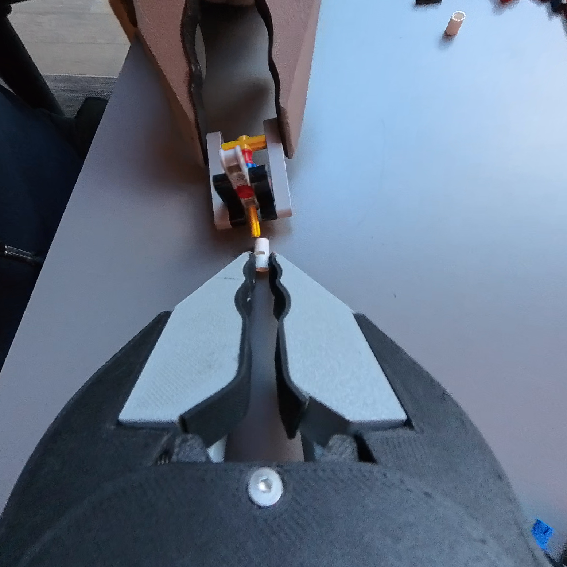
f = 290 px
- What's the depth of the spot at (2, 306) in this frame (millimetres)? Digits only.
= 197
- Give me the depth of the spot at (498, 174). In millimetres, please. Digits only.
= 162
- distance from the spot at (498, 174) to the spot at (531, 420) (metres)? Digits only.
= 0.118
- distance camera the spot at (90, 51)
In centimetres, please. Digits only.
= 116.7
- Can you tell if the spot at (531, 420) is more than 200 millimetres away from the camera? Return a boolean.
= False
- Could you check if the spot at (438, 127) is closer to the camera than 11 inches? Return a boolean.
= True
